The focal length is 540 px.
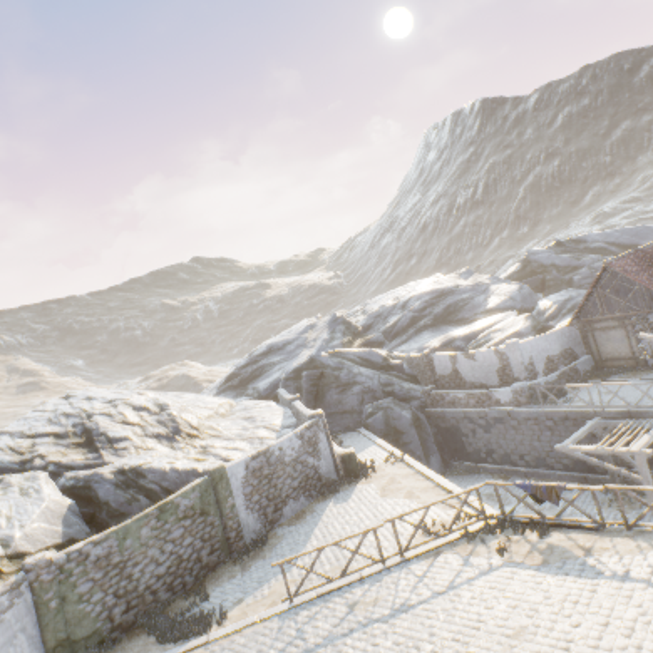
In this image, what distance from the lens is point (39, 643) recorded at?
51.9ft

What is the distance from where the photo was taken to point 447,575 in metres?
15.7

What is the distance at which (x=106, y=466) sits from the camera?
2305cm

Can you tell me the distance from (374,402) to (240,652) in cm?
1938

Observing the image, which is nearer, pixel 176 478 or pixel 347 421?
pixel 176 478

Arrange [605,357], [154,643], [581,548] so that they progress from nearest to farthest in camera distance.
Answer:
[581,548], [154,643], [605,357]

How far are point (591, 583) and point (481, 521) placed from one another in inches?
180

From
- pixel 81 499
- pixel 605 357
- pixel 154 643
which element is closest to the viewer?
pixel 154 643

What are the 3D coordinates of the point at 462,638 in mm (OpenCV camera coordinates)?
(3025, 6884, 13107)

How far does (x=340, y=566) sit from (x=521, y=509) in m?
11.2

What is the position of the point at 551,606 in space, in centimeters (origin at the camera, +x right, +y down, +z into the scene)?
(511, 629, 1330)

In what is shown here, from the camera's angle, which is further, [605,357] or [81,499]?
[605,357]

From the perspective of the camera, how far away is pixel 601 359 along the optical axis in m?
30.5

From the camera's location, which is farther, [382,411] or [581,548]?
[382,411]

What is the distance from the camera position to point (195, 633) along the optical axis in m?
16.2

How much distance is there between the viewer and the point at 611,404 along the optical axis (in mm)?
24624

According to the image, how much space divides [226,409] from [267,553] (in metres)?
17.4

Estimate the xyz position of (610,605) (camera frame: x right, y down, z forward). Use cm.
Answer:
(620, 601, 1282)

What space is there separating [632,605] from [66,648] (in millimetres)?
14687

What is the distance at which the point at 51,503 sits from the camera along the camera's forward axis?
19577mm

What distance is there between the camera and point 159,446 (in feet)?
87.5

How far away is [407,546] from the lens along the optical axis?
1719 cm

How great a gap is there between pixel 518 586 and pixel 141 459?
15.1 meters
